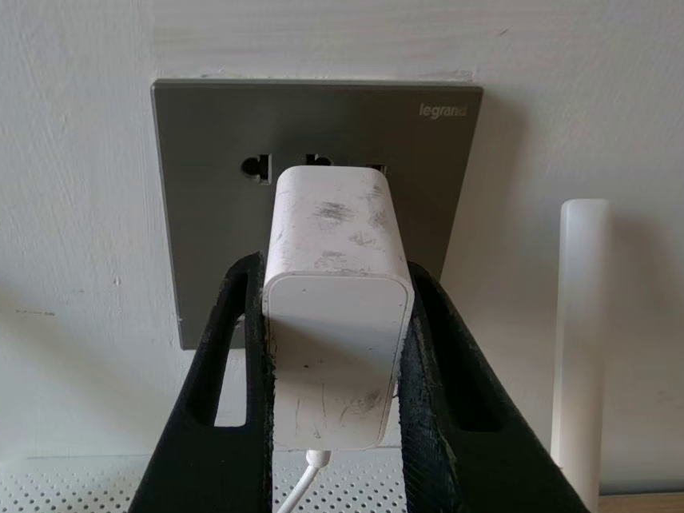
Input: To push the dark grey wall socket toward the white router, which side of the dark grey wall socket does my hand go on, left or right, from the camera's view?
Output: right
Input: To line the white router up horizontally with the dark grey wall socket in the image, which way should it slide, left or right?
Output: right
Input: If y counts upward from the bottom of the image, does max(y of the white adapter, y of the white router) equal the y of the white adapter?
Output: yes
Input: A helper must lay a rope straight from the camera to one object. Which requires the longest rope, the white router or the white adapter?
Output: the white router
